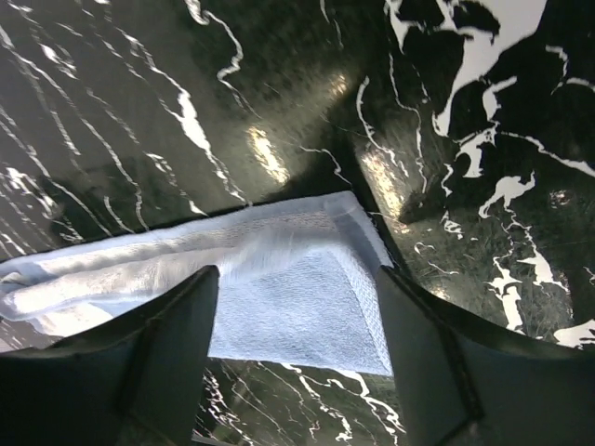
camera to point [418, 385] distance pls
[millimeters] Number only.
100

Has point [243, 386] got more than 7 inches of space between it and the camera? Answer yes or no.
yes

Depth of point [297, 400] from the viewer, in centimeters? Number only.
30.4

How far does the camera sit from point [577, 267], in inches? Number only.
5.4

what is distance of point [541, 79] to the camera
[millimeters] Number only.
106

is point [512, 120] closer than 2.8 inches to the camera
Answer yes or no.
no

